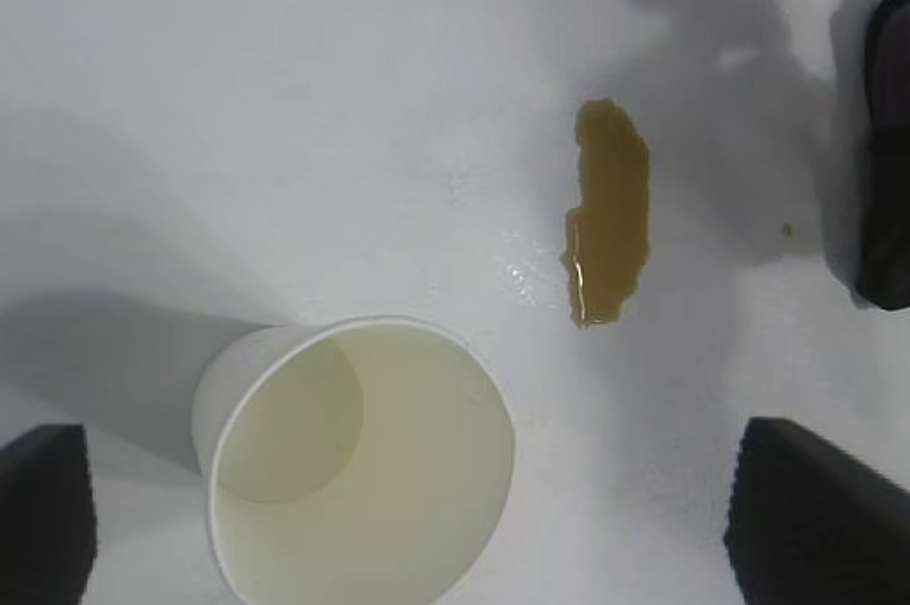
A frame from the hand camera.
Suppose I rotate this shot 90° clockwise to make it portrait. Will the amber stain sit lower or higher in the frame than the white cup?
Answer:
lower
If a sheet slid horizontally across the camera's lens and covered the white cup before the amber stain, which side did it come in from, right or left?
Answer:
left
If y grows downward from the top of the photo, does the white cup have a bigger y than the amber stain?
Answer:
yes
